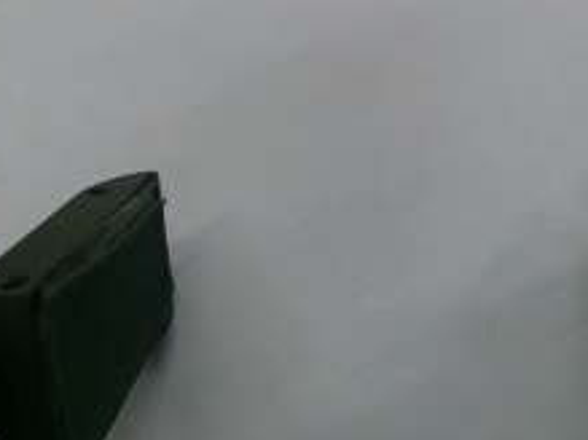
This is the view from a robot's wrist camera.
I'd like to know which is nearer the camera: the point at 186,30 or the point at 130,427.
the point at 130,427
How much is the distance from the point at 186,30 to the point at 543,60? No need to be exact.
79 mm
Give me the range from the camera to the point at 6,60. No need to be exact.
134 mm
